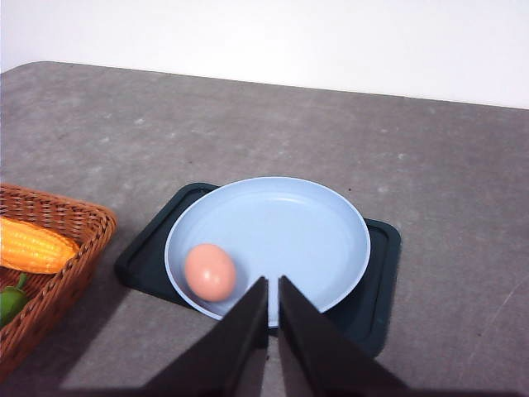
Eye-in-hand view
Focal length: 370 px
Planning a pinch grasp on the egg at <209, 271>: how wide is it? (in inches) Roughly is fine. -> My estimate is 2 in.
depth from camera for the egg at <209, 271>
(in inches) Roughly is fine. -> The depth is 13 in.
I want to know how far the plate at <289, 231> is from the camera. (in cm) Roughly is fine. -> About 40 cm from the camera.
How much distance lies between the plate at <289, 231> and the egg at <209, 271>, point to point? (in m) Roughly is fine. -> approx 0.11 m
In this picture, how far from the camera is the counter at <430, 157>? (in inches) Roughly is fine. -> The camera is 21 in from the counter at <430, 157>.
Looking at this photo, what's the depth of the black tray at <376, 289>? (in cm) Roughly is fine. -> Around 35 cm.
